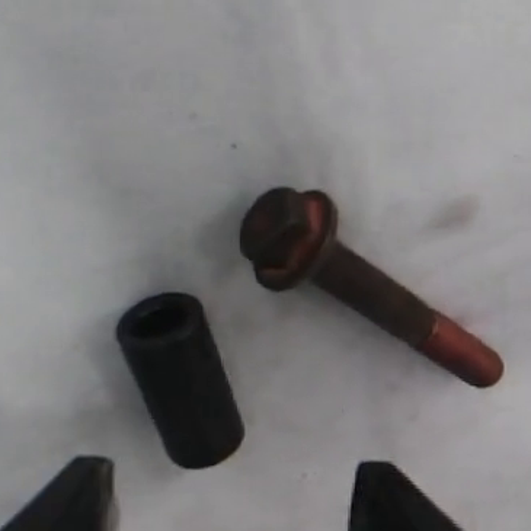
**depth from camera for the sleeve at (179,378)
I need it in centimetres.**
13.9

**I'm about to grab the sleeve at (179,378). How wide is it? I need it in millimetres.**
17

